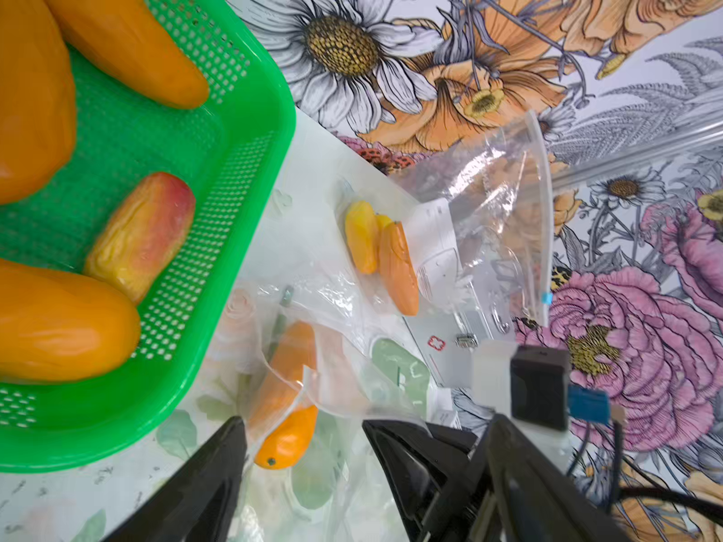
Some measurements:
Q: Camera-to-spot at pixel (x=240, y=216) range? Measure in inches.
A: about 11.6 inches
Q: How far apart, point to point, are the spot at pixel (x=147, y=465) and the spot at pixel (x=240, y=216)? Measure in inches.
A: about 8.7 inches
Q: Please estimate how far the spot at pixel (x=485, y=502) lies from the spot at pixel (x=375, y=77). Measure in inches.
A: about 19.7 inches
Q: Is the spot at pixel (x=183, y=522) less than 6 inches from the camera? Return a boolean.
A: true
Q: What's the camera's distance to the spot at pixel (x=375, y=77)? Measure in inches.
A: about 18.3 inches
